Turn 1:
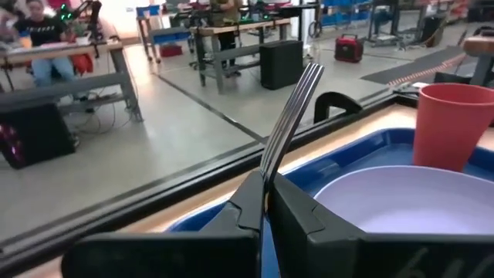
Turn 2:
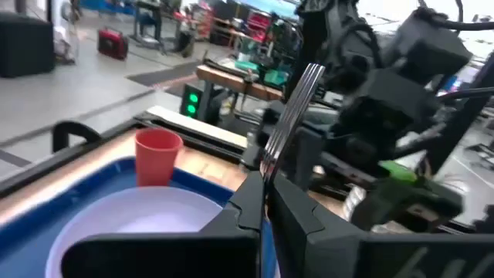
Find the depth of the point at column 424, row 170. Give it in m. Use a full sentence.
In camera coordinates, the point at column 424, row 170 has a depth of 0.51 m.
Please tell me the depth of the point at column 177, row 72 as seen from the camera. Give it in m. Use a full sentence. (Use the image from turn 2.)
Looking through the camera, the point at column 177, row 72 is about 4.20 m away.
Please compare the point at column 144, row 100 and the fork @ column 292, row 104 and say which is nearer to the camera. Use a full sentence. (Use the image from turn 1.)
In the comparison between the point at column 144, row 100 and the fork @ column 292, row 104, the closer to the camera is the fork @ column 292, row 104.
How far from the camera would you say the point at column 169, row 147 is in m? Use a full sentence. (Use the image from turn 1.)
Seen from the camera, the point at column 169, row 147 lies at a depth of 2.23 m.
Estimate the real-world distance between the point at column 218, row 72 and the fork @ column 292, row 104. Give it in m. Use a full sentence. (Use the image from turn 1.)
The 3D distance between the point at column 218, row 72 and the fork @ column 292, row 104 comes to 3.15 m.
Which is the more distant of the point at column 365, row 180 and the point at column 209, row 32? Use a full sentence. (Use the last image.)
Seen from the camera, of the point at column 365, row 180 and the point at column 209, row 32 the further one is the point at column 209, row 32.
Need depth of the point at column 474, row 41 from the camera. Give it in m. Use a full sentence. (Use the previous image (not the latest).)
From the lens, the point at column 474, row 41 is about 1.15 m away.
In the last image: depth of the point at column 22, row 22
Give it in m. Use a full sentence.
The distance from the camera to the point at column 22, row 22 is 2.37 m.
